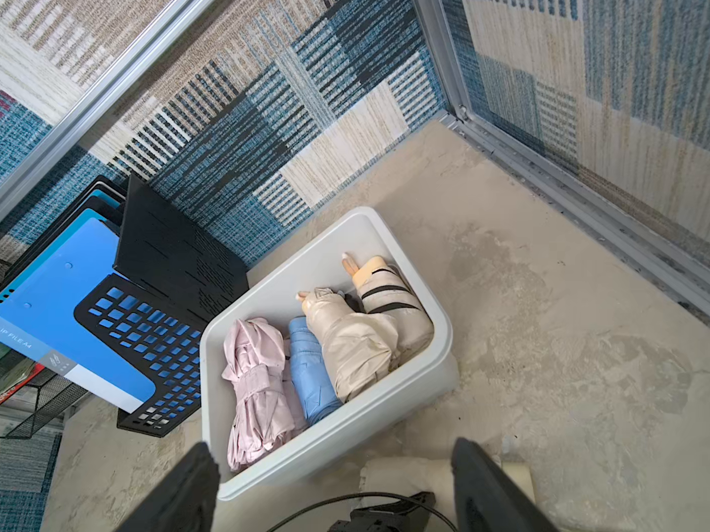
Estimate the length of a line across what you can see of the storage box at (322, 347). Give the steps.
Physical span ≈ 29.2 cm
Edge pixels: (202, 422), (425, 284)
Span in the image = √((425 - 202)² + (422 - 284)²) = 262 px
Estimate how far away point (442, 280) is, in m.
0.488
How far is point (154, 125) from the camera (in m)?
0.573
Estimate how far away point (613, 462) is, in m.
0.309
